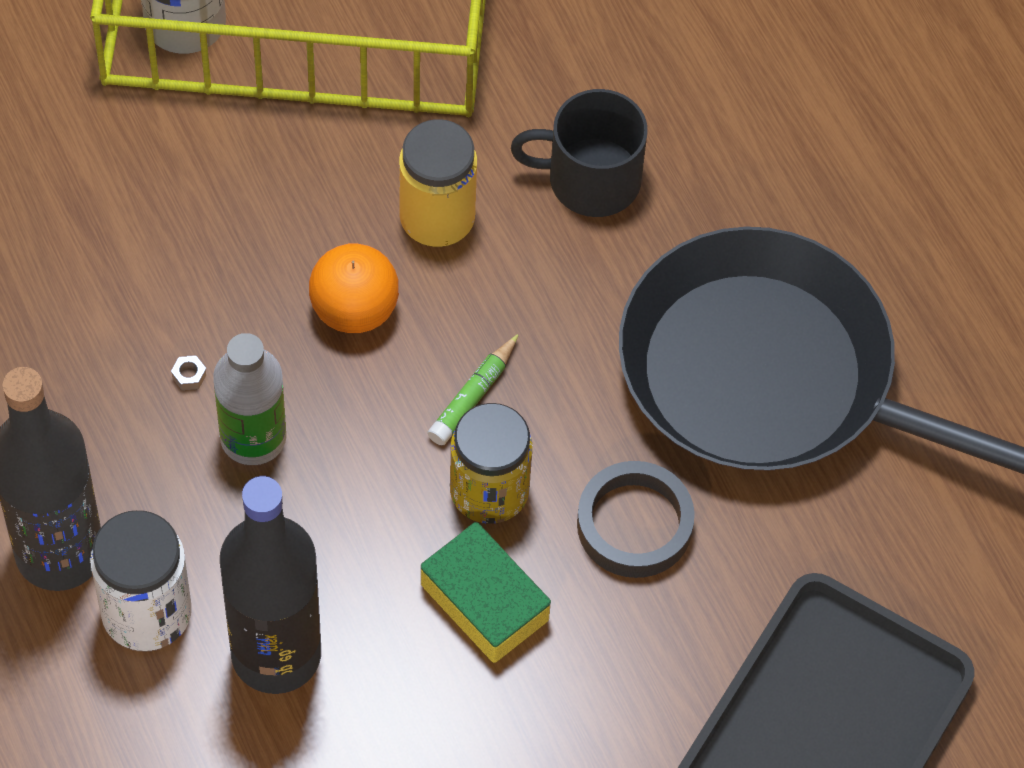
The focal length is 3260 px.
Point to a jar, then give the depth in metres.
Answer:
[490,463], 2.692 metres

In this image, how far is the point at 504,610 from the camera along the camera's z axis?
270.2cm

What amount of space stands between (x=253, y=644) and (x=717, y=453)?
1.503ft

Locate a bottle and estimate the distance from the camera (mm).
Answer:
[271, 594], 2534 mm

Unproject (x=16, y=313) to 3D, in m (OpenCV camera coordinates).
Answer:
(-0.436, -0.062, 2.865)

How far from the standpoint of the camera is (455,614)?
8.931 feet

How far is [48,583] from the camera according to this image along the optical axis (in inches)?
107.43

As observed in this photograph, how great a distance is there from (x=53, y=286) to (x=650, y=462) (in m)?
0.55

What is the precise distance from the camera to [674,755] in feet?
8.82

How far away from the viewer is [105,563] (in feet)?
8.58

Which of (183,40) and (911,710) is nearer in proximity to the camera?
(911,710)

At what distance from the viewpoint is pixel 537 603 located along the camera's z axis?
2.71 m

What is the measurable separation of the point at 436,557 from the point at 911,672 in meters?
0.41

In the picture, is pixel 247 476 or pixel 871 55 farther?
pixel 871 55

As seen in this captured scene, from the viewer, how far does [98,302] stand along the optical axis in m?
2.87

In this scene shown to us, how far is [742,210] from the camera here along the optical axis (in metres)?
2.94

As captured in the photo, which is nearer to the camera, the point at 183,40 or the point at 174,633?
the point at 174,633

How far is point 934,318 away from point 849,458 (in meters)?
0.16

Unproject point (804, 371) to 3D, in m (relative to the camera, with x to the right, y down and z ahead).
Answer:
(0.257, -0.011, 2.856)
